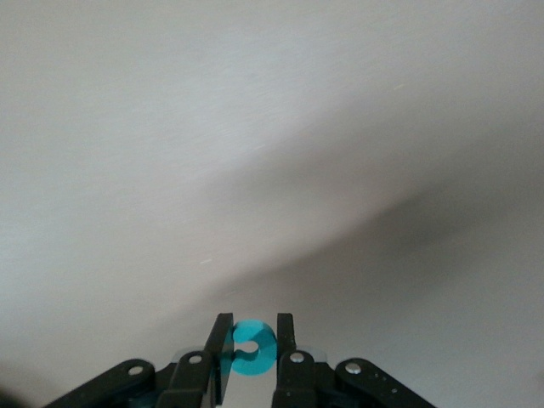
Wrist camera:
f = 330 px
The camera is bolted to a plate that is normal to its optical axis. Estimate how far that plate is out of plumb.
77°
